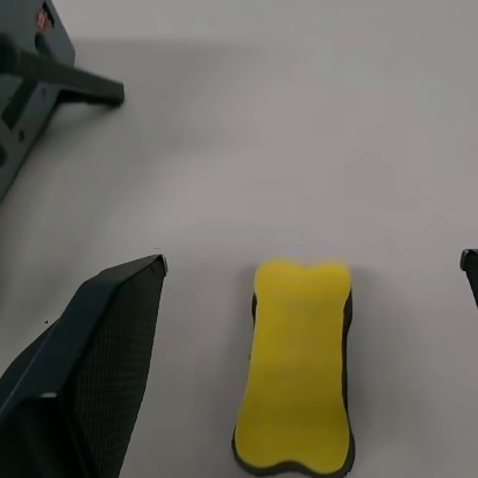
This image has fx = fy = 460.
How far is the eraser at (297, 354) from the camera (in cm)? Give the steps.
Actual span ≈ 6.6 cm
Endpoints: (292, 471), (301, 264)
Apparent span = √((301 − 292)² + (471 − 264)²) = 207 px
Distance = focal length × actual span ÷ apparent span = 460 × 6.6 ÷ 207 = 14.7 cm
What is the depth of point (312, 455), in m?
0.135
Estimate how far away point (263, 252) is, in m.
0.186
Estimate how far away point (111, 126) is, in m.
0.228
